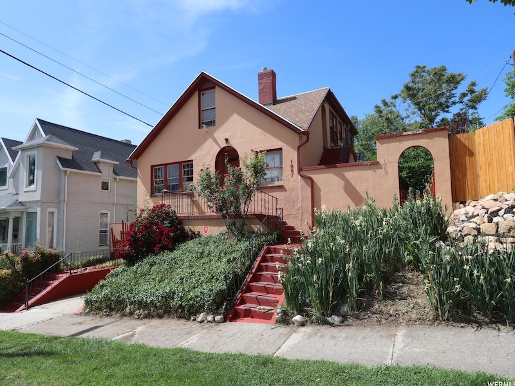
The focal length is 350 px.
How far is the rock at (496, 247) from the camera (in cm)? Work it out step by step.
Endpoints: (487, 249), (503, 246)
Real span ~ 30.2 cm
Span in the image = sqrt((503 - 487)**2 + (249 - 246)**2) = 16 px
Distance = focal length * real span / span in the image = 350 * 30.2 / 16 = 660.6 cm
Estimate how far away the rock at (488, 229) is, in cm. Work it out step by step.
Endpoints: (480, 229), (497, 229)
Real span ~ 35.1 cm
Span in the image = 497 - 480 = 17 px
Distance = focal length * real span / span in the image = 350 * 35.1 / 17 = 722.6 cm
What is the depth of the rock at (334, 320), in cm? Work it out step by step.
Endpoints: (326, 319), (343, 321)
Real span ~ 29.7 cm
Span in the image = sqrt((343 - 326)**2 + (321 - 319)**2) = 17 px
Distance = focal length * real span / span in the image = 350 * 29.7 / 17 = 611.5 cm
